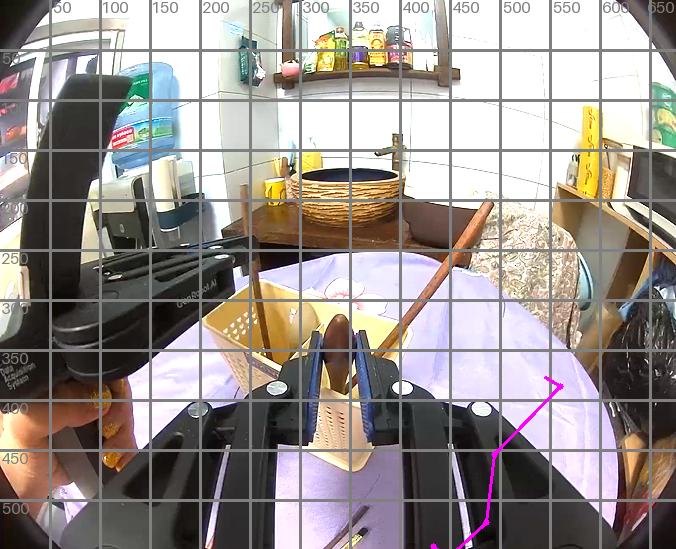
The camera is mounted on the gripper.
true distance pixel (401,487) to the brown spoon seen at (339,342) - 199 mm
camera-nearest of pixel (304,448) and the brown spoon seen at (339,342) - The brown spoon seen at (339,342)
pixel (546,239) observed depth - 532 mm
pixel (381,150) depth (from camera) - 855 mm
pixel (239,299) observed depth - 208 mm
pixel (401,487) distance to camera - 180 mm
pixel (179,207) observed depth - 686 mm
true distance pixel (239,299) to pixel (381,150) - 828 mm
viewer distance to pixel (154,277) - 72 mm
